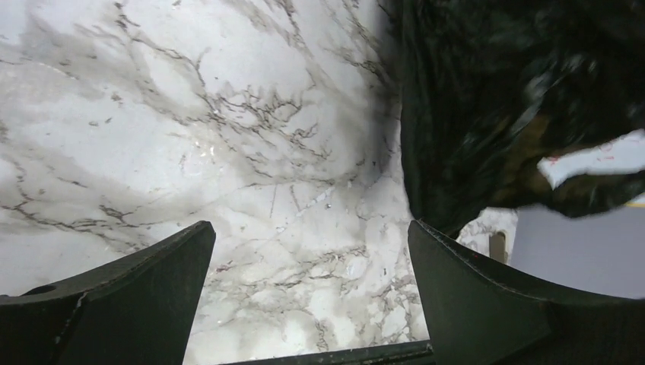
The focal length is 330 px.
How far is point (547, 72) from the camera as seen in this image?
223 mm

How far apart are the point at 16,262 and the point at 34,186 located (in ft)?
0.13

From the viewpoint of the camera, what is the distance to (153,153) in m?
0.21

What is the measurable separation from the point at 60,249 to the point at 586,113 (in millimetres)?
346

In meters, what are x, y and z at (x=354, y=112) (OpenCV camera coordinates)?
(0.030, -0.077, 0.344)

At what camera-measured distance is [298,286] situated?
0.31 m

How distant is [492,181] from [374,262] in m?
0.18

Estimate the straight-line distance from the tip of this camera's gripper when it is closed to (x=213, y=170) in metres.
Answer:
0.12

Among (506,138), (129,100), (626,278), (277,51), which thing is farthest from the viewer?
(626,278)

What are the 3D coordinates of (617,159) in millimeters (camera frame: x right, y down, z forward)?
(562, -52, 626)

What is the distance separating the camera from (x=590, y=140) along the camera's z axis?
0.24 metres

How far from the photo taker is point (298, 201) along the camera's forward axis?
0.30m

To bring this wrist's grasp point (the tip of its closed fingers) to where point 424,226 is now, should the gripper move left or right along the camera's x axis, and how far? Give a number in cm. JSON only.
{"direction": "right", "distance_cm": 4.7}

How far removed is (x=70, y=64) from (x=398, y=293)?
40.8cm

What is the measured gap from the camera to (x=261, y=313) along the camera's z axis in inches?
11.16

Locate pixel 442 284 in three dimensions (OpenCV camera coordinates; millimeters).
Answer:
(38, 32, 106)

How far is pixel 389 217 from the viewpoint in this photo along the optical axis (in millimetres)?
406

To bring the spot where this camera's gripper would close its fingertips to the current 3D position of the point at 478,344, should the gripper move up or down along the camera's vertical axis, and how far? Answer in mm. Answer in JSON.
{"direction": "down", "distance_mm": 21}

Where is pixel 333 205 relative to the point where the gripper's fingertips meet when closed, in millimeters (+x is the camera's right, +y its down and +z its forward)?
(15, 1, 185)

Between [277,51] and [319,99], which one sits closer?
[277,51]

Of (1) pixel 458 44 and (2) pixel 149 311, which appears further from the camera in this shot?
(1) pixel 458 44

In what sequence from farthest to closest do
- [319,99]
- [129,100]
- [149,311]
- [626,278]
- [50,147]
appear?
[626,278] → [319,99] → [129,100] → [50,147] → [149,311]

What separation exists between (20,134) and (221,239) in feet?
0.43

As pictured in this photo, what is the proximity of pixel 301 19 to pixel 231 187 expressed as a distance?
15.9 cm

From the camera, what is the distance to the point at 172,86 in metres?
0.22

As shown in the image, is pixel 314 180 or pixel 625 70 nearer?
pixel 625 70

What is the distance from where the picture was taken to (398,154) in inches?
16.02
